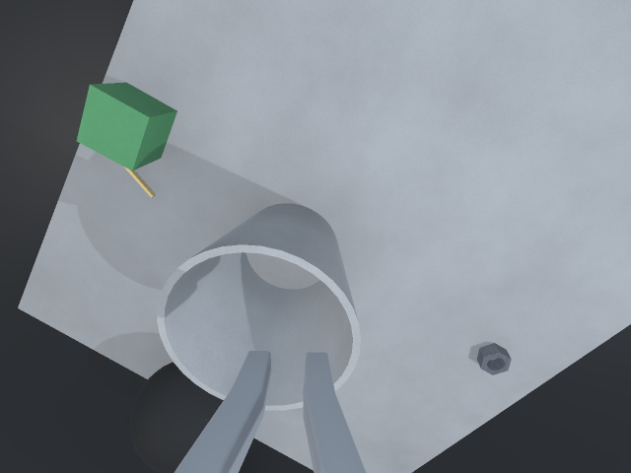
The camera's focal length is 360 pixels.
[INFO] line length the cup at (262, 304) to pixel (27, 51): 176 mm.
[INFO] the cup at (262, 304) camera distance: 202 mm.
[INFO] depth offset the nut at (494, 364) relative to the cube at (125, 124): 65 mm.
